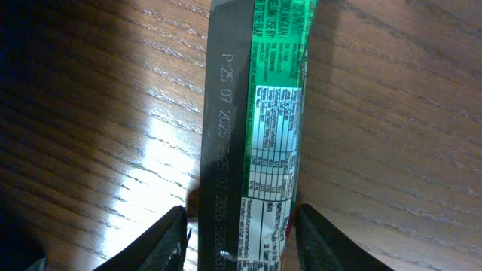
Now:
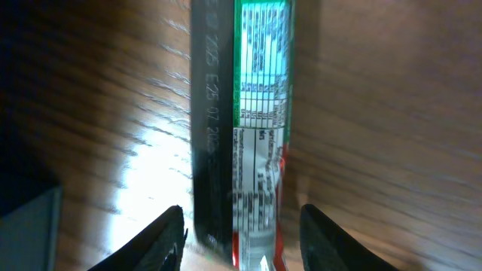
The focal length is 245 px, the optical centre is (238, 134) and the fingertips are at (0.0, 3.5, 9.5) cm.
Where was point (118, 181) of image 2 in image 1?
[104, 252]
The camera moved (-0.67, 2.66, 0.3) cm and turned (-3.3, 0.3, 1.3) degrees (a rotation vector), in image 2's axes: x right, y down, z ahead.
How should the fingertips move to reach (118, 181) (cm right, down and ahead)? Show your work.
Same point in image 1: (104, 252)
Lens distortion: small
Without the rotation = (104, 252) rotated by (3.3, -0.3, -1.3) degrees = (108, 238)
Disparity in y = 238 - 181 = 57 px
Pixels from centre = 238 - 134 = 104 px
Depth = (focal length * move down - pixels from centre * move ahead) / disparity = (245 * 2.66 - 104 * 0.3) / 57 = (651.7 - 31.2) / 57 = 620.5 / 57 = 10.9 cm
Right of the camera = (x - centre x) * depth / focal length = (118 - 238) * 10.9 / 245 = -5.3 cm
Down from the camera = (y - centre y) * depth / focal length = (181 - 134) * 10.9 / 245 = 2.1 cm
From the fingertips = (right, down, depth) - fingertips = (-5.3, 2.1, 10.9) - (0.0, 3.5, 9.5) = (-5.3, -1.4, 1.4) cm
Would closing now pinch that exact spot? no
